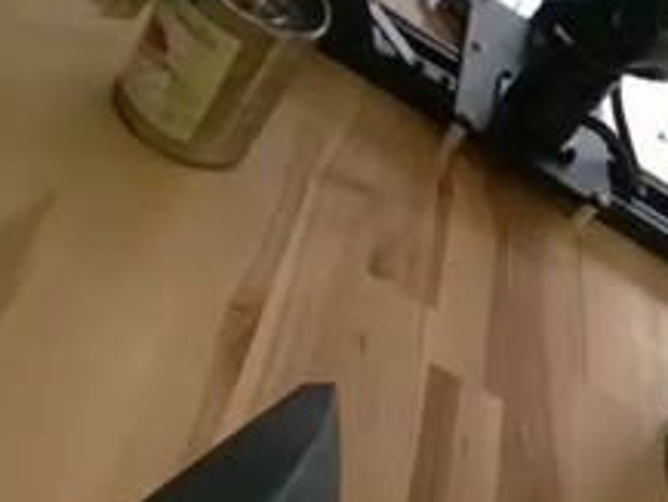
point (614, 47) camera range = 61.1 cm
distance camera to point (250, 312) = 46.0 cm
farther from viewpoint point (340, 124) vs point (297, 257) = Point (340, 124)
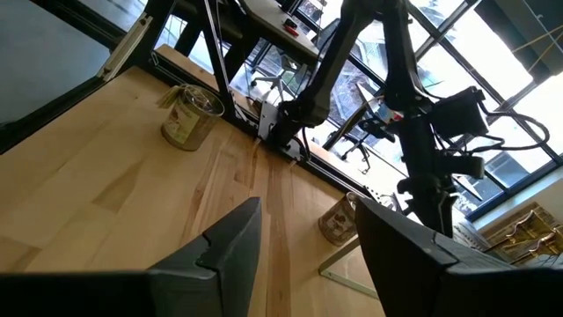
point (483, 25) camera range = 334.6 cm
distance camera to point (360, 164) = 356.5 cm
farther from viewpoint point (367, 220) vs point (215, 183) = Point (215, 183)
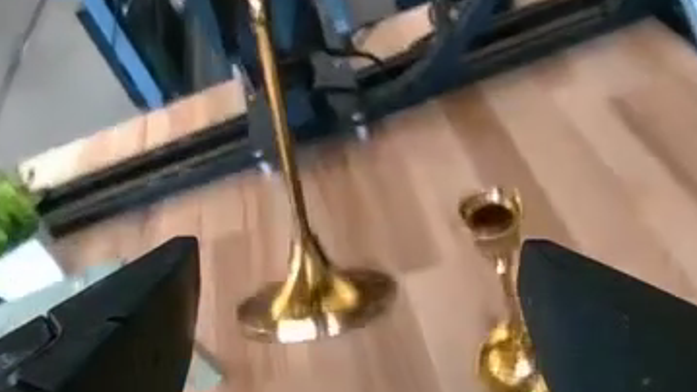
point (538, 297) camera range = 10.3 cm
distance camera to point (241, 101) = 73.2 cm
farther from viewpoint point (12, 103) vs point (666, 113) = Point (12, 103)
